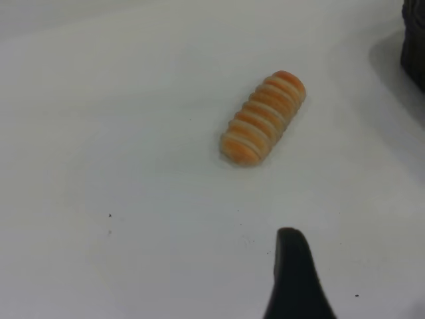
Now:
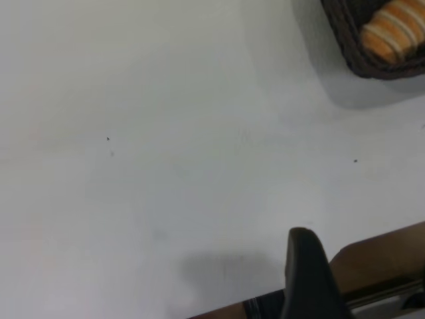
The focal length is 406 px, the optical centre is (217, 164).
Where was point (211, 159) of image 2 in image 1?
[209, 259]
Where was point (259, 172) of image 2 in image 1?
[255, 285]
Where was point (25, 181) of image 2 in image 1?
[13, 240]
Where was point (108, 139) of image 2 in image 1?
[110, 215]
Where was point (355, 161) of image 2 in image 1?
[355, 296]
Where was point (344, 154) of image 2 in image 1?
[345, 287]
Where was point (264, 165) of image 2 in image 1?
[262, 278]
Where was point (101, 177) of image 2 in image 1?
[92, 253]
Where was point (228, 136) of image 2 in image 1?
[231, 240]
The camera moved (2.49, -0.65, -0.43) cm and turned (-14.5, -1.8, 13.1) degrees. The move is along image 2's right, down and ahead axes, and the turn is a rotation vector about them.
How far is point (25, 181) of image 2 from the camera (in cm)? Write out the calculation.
In image 1: (13, 240)
Lens distortion: small
With the camera's turn undone = (13, 240) rotated by (14.5, 1.8, -13.1) degrees = (44, 178)
Disparity in x = 44 - 25 = 19 px
Pixels from centre = 44 - 217 = -173 px
Depth = (focal length × move right - pixels from centre × move ahead) / disparity = (406 × 2.49 - (-173) × (-0.43)) / 19 = (1010.94 - 74.39) / 19 = 936.55 / 19 = 49.3 cm
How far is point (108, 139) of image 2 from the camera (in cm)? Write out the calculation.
In image 1: (110, 215)
Lens distortion: small
With the camera's turn undone = (110, 215) rotated by (14.5, 1.8, -13.1) degrees = (127, 134)
Disparity in x = 127 - 108 = 19 px
Pixels from centre = 127 - 217 = -90 px
Depth = (focal length × move right - pixels from centre × move ahead) / disparity = (406 × 2.49 - (-90) × (-0.43)) / 19 = (1010.94 - 38.7) / 19 = 972.24 / 19 = 51.2 cm
